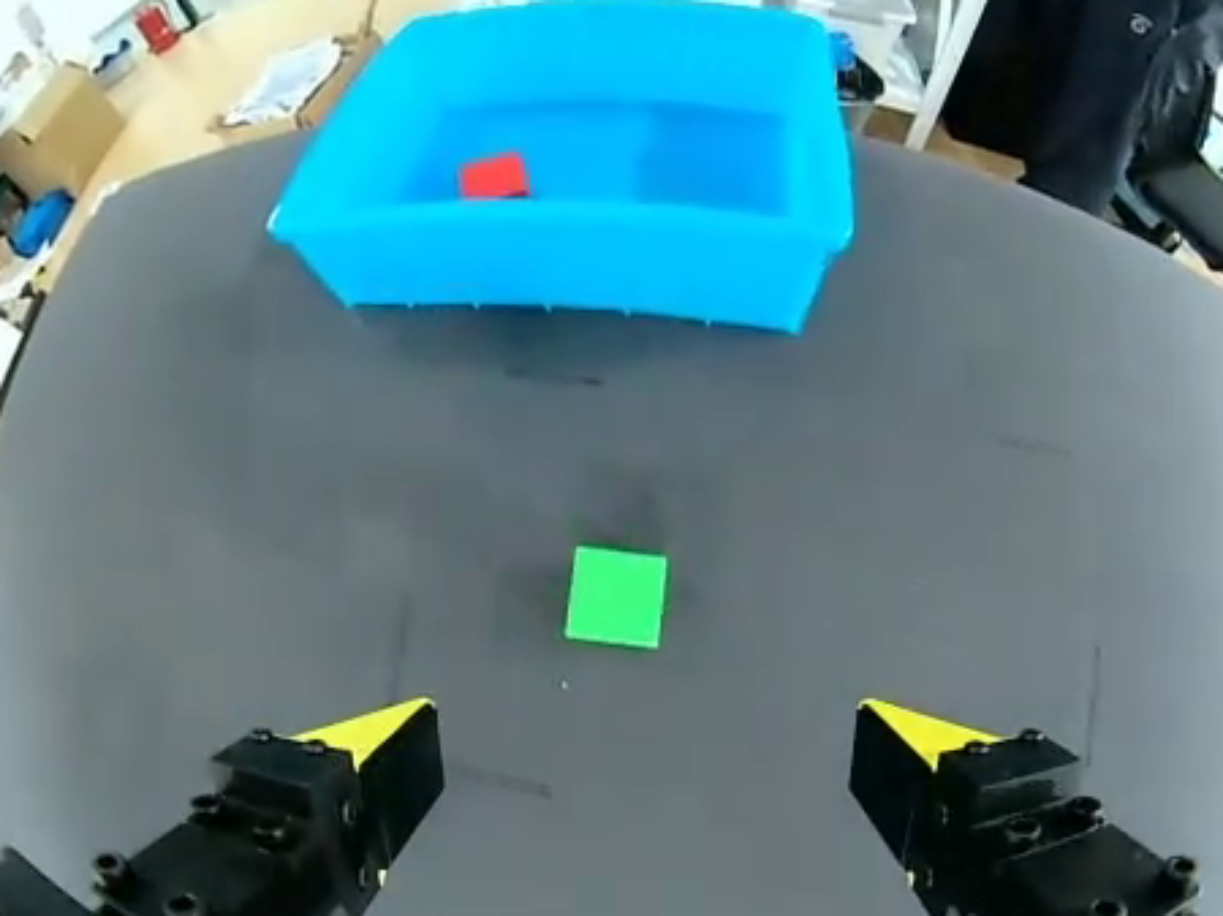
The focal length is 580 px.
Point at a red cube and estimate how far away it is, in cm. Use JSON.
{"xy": [493, 178], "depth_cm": 21.7}
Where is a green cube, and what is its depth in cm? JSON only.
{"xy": [618, 593], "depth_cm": 17.7}
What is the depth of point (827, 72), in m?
0.185
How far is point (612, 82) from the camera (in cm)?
25.3
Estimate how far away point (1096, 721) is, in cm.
19.1
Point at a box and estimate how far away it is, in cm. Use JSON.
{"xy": [572, 270], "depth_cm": 20.4}
